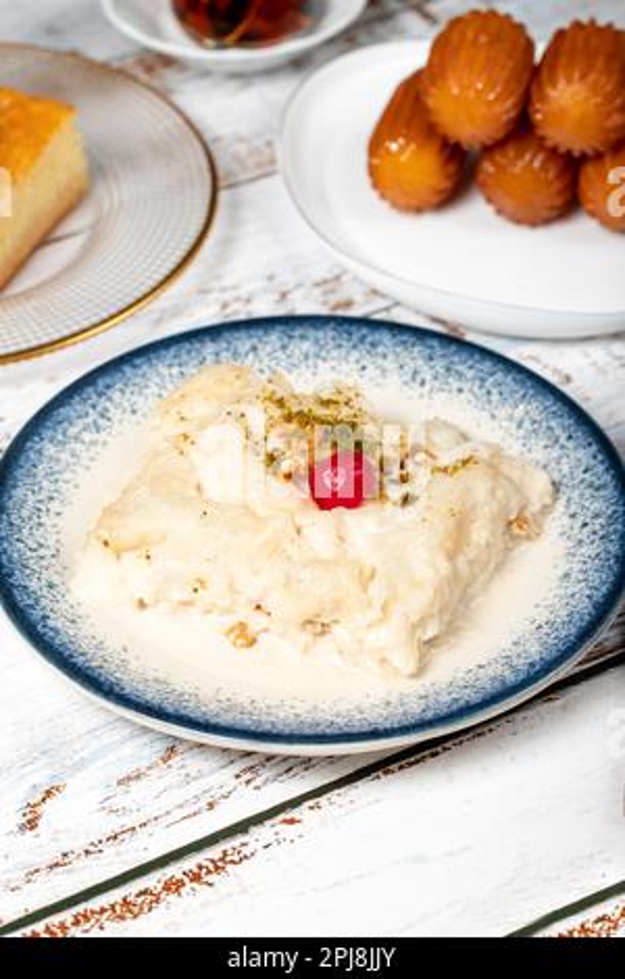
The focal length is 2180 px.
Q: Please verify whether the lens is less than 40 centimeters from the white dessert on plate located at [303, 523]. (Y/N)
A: N.
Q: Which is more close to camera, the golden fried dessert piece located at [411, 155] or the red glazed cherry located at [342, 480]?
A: The red glazed cherry is in front.
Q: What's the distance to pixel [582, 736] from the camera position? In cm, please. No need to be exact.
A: The camera is 68 centimeters from pixel [582, 736].
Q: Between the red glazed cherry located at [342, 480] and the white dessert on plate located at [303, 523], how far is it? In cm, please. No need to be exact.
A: Roughly 2 centimeters.
